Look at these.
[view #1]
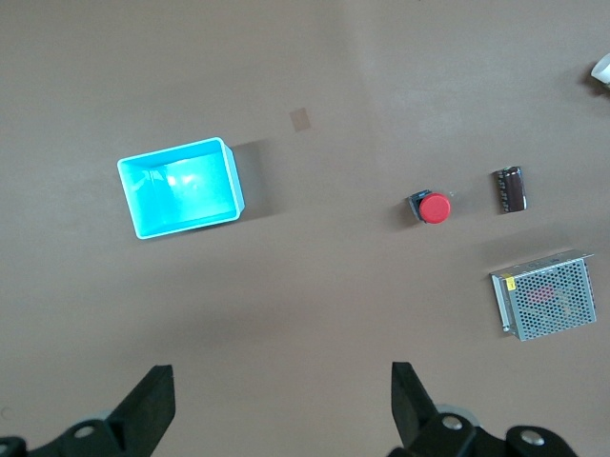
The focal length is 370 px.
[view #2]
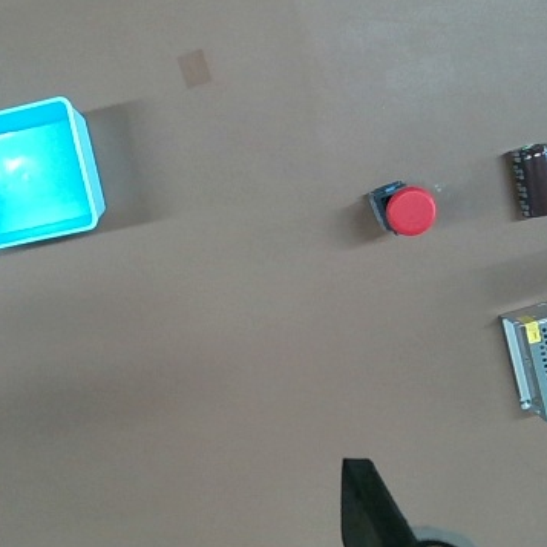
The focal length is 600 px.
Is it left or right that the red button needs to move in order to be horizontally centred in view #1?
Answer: Left
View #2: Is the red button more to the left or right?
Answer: Right
